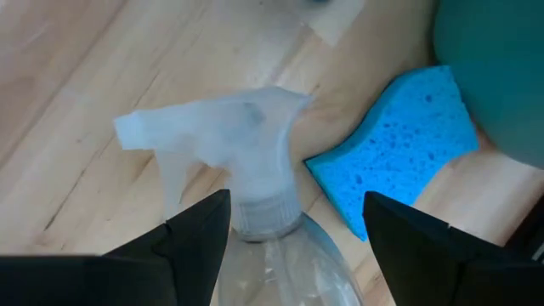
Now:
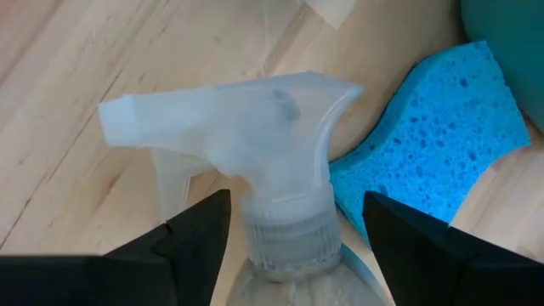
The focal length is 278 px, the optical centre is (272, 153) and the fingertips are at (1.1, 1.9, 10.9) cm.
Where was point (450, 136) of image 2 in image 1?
[415, 140]
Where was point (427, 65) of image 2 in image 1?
[401, 82]
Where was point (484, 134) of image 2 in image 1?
[442, 140]
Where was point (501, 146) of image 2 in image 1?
[455, 150]
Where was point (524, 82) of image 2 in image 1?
[477, 100]
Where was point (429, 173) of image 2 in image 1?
[396, 168]
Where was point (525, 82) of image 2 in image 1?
[476, 101]
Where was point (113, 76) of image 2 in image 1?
[152, 77]
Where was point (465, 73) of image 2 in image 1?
[430, 91]
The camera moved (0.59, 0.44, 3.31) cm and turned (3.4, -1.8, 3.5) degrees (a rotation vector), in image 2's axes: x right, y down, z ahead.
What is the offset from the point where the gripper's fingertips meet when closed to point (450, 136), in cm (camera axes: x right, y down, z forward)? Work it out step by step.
Same point in image 1: (415, 140)
Lens distortion: small
Without the rotation = (415, 140) rotated by (-3.4, 1.8, -3.5) degrees = (425, 147)
Shift in x = 425 - 450 = -25 px
Pixels from centre = 425 - 272 = 153 px
Depth = (focal length × move right - pixels from centre × move ahead) / shift = (278 × 0.59 - 153 × 3.31) / (-25) = (164.02 - 506.43) / (-25) = -342.41 / (-25) = 13.7 cm
Right of the camera = (x - centre x) × depth / focal length = (450 - 272) × 13.7 / 278 = 8.8 cm
Down from the camera = (y - centre y) × depth / focal length = (136 - 153) × 13.7 / 278 = -0.8 cm
Offset = (right, down, depth) - fingertips = (8.8, -0.8, 13.7) - (1.1, 1.9, 10.9) = (7.7, -2.7, 2.8) cm
Between the fingers? no
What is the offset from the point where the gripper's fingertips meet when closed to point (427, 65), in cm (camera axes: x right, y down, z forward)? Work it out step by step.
Same point in image 1: (401, 82)
Lens distortion: small
Without the rotation = (401, 82) rotated by (-3.4, 1.8, -3.5) degrees = (406, 90)
Shift in y = 90 - 65 = 25 px
Pixels from centre = 90 - 153 = -63 px
Depth = (focal length × move down - pixels from centre × move ahead) / shift = (278 × 0.44 - (-63) × 3.31) / 25 = (122.32 - (-208.53)) / 25 = 330.85 / 25 = 13.2 cm
Right of the camera = (x - centre x) × depth / focal length = (427 - 272) × 13.2 / 278 = 7.4 cm
Down from the camera = (y - centre y) × depth / focal length = (65 - 153) × 13.2 / 278 = -4.2 cm
Offset = (right, down, depth) - fingertips = (7.4, -4.2, 13.2) - (1.1, 1.9, 10.9) = (6.3, -6.1, 2.3) cm
Between the fingers? no
